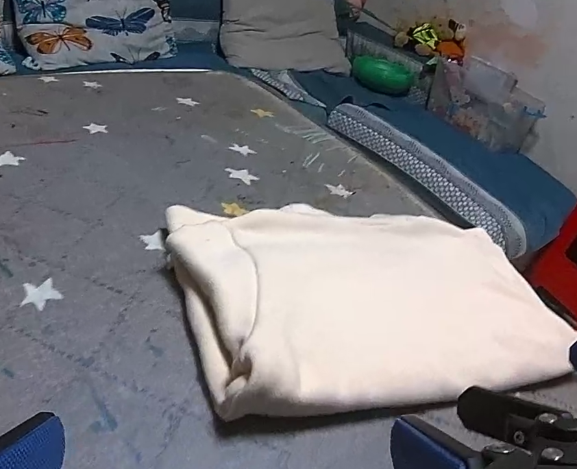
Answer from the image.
How far into the scene is point 405,218, counting from the camera? Answer: 39.2 cm
How do point 520,129 and point 412,220 compare, which is closer to the camera? Answer: point 412,220
For this image, determine the depth of point 101,307. Answer: 26.1 cm
For point 350,275 and point 403,87, which is farther from the camera? Answer: point 403,87
What's the length of the vector from point 350,275 to point 520,129? Answer: 184.5 cm
What's the depth of point 46,236 in this frame? Answer: 30.0 cm
